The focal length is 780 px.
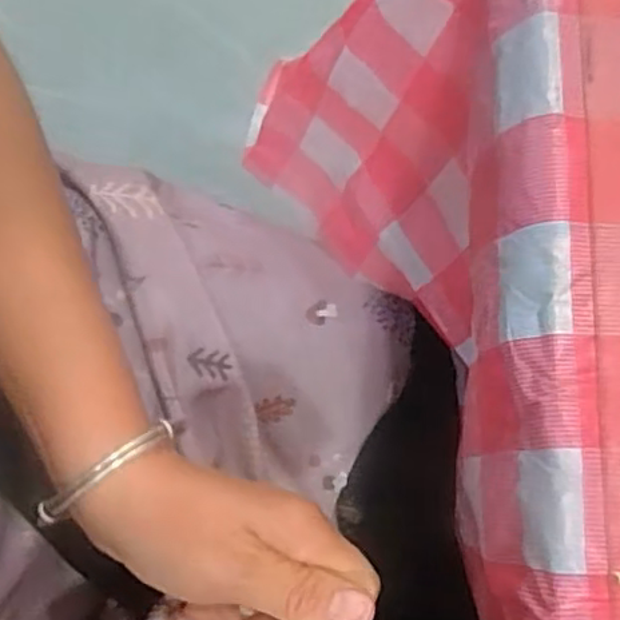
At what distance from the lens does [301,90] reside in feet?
1.42

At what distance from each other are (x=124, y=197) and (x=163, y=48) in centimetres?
71.0

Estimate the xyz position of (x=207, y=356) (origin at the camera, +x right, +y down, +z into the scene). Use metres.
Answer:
(-0.056, 0.026, 0.431)

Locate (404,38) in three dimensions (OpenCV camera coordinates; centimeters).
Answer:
(4.3, -12.2, 35.6)

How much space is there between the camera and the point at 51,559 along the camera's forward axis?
374 mm

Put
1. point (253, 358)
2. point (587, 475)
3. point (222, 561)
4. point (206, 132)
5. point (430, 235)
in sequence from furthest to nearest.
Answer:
1. point (206, 132)
2. point (253, 358)
3. point (430, 235)
4. point (222, 561)
5. point (587, 475)

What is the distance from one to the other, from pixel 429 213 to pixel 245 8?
79.9cm

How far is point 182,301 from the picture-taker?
43.3 centimetres

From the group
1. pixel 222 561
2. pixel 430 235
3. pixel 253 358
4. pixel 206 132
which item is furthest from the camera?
pixel 206 132

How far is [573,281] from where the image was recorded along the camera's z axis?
0.821ft

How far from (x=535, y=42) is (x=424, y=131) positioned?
4.41 inches

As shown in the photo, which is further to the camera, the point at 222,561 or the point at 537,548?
the point at 222,561

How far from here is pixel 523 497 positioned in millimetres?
248

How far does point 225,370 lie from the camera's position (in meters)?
0.43

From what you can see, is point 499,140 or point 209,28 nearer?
point 499,140

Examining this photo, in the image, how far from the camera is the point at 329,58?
15.88 inches

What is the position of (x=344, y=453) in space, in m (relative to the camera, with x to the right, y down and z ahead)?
(0.021, 0.086, 0.462)

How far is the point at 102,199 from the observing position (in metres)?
0.44

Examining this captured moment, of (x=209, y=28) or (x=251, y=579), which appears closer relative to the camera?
(x=251, y=579)

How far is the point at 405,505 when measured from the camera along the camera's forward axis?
2.357 feet

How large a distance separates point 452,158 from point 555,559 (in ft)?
0.69

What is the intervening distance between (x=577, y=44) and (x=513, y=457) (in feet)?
0.47

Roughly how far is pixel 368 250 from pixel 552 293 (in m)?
0.21
